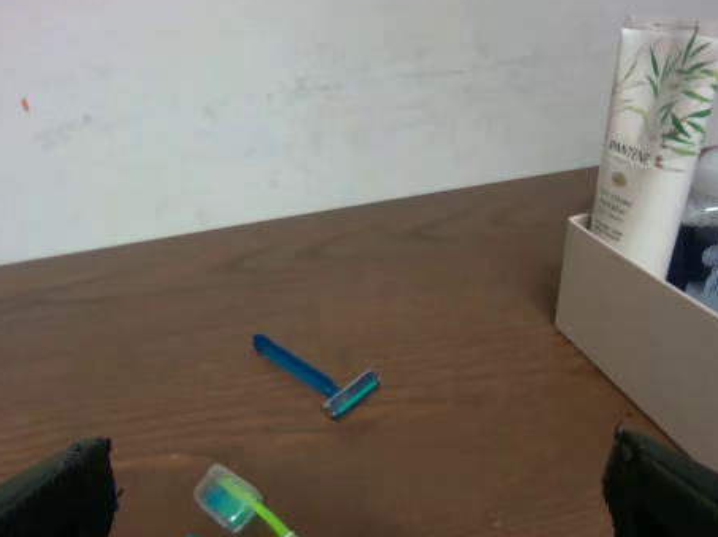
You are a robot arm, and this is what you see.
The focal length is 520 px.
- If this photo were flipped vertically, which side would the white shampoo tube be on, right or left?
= right
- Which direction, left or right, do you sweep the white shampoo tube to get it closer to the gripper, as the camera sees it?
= left
